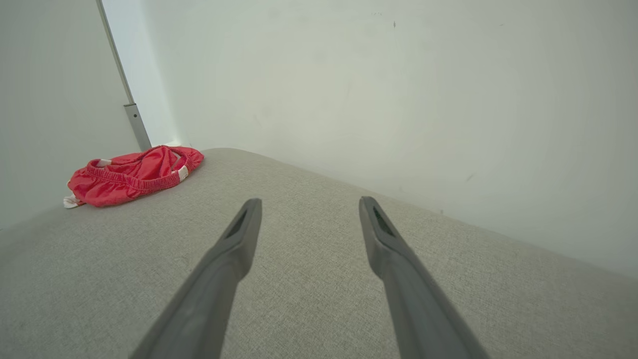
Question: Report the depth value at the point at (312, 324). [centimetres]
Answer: Estimated at 19.3 cm.

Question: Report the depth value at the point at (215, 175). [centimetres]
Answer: I'd say 43.0 cm.

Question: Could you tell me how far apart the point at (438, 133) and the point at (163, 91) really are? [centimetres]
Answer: I get 106.9 cm.

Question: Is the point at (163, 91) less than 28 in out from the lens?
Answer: no

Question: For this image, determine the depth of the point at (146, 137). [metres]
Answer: About 1.020 m from the camera.

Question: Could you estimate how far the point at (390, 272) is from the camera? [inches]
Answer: Roughly 3.1 in.

